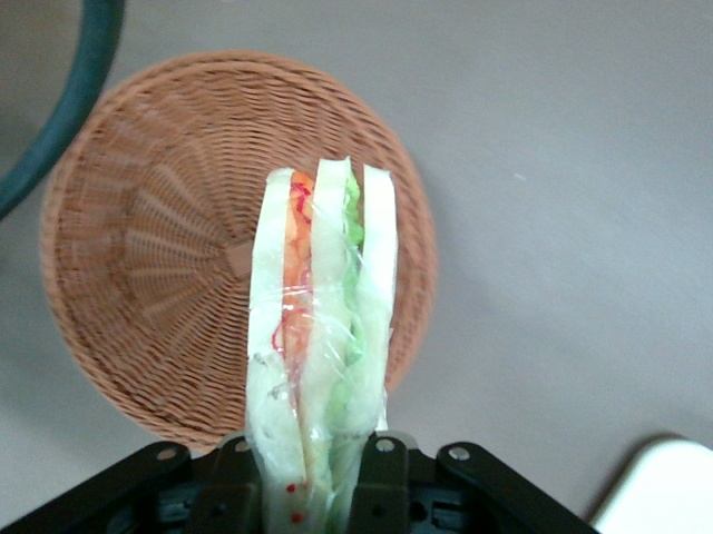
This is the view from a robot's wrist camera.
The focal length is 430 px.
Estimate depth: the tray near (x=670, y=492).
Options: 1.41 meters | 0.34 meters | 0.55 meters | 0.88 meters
0.34 meters
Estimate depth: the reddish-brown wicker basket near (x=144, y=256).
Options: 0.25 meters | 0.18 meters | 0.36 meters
0.36 meters
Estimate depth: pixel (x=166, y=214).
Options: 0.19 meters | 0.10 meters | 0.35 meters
0.35 meters
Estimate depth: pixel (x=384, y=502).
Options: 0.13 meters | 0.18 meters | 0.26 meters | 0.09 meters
0.09 meters
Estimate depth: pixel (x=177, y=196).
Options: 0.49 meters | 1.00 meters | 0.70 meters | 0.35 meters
0.35 meters
